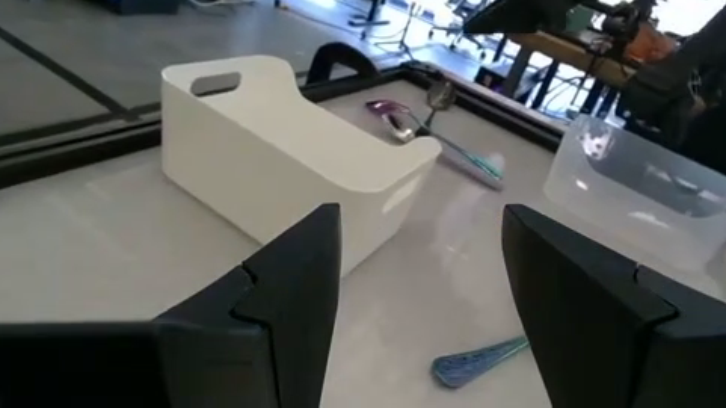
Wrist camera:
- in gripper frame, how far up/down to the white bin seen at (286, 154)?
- down by 0.060 m
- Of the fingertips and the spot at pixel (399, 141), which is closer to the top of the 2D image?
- the spot at pixel (399, 141)
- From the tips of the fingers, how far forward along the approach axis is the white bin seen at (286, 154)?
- 0.194 m
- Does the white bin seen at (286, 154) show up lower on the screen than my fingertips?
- no
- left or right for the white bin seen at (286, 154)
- left
